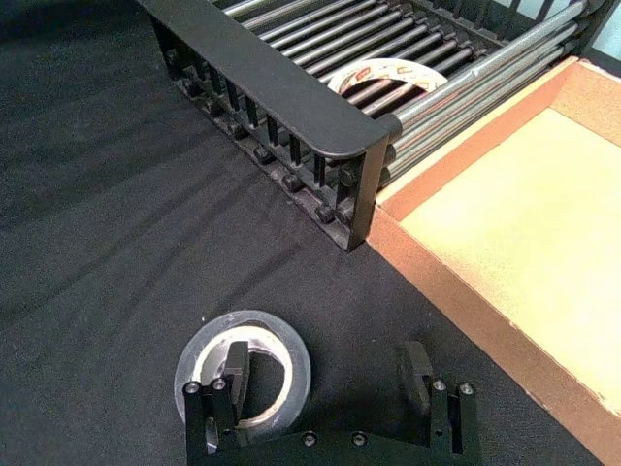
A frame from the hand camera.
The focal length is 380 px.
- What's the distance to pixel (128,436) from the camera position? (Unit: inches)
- Its depth is about 6.8 inches.
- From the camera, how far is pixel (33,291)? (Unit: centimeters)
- 21.5 centimeters from the camera.
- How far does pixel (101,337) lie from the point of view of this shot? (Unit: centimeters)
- Estimated at 20.0 centimeters.
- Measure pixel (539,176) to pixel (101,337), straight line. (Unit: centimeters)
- Just about 28.3 centimeters.
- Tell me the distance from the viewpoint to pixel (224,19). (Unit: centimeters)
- 20.7 centimeters or so.
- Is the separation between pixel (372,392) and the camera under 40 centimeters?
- Yes.
